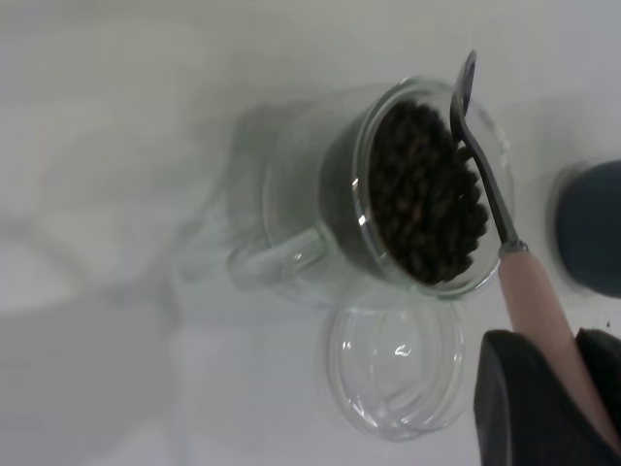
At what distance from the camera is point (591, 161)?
424 mm

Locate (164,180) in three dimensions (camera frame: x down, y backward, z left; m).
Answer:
(-0.025, -0.247, 0.063)

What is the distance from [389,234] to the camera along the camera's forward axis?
21.7 centimetres

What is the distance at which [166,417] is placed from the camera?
9.55 inches

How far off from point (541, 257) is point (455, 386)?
11.0 cm

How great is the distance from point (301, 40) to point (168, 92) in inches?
2.99

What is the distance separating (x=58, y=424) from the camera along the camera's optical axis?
0.721ft

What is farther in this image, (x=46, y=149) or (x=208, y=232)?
(x=208, y=232)

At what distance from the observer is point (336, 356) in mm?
291

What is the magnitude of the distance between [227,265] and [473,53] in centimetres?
20.5

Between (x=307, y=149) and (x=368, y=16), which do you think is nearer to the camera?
(x=307, y=149)

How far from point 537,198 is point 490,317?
8.9 centimetres

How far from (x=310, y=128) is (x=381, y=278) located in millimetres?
97

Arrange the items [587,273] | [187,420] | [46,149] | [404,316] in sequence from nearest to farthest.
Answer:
[46,149], [187,420], [404,316], [587,273]

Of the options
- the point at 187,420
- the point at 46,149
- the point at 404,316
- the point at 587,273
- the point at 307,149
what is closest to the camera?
the point at 46,149

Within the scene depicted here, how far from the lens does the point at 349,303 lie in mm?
296

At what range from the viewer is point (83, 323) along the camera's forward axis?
8.92 inches

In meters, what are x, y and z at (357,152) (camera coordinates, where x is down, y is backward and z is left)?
(-0.031, -0.213, -0.015)

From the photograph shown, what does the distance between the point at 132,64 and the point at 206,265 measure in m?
0.09

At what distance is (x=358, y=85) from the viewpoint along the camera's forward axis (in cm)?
30.8

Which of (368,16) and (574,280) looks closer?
(368,16)

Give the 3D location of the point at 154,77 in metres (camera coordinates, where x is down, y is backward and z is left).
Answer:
(-0.067, -0.247, 0.067)

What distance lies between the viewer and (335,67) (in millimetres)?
301
